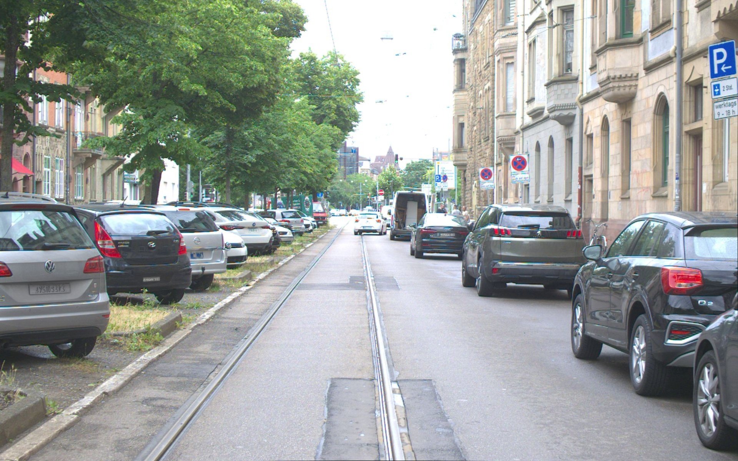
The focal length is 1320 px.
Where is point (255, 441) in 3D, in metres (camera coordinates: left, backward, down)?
(0.71, -8.40, 1.37)

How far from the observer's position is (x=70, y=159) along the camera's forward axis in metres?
67.6

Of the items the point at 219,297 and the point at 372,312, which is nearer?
the point at 372,312

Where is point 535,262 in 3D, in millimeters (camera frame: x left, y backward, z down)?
(-2804, -21919, 613)

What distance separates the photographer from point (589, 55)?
39739mm

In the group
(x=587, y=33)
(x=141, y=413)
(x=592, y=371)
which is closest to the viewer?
(x=141, y=413)

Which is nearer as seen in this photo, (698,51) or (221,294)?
(221,294)

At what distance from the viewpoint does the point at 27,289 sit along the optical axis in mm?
11337

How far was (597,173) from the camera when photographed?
1508 inches

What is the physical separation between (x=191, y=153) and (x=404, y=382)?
54.7 ft

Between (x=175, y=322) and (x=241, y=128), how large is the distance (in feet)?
99.6

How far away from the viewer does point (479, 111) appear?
8000 centimetres

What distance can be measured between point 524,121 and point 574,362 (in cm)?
4323

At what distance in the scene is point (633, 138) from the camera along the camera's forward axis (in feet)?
109

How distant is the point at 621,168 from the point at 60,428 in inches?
1082

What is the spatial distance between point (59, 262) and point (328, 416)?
3.51 m

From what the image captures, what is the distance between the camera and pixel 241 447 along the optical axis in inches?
321

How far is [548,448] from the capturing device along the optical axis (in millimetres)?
8359

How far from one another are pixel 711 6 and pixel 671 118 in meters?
4.39

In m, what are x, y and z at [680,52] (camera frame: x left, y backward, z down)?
(-6.48, -27.14, -3.55)

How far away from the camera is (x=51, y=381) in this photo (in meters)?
10.9

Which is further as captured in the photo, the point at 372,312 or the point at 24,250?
the point at 372,312

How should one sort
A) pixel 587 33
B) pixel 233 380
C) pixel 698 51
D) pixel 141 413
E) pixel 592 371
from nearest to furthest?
pixel 141 413, pixel 233 380, pixel 592 371, pixel 698 51, pixel 587 33
